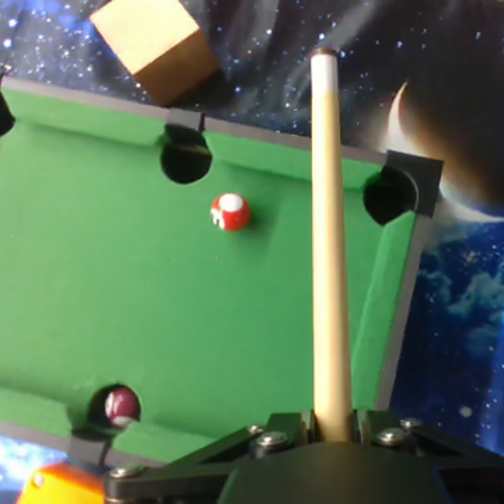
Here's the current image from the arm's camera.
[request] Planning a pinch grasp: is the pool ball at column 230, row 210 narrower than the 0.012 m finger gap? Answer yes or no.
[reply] No.
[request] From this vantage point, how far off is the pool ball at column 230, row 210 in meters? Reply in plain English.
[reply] The depth is 0.399 m.
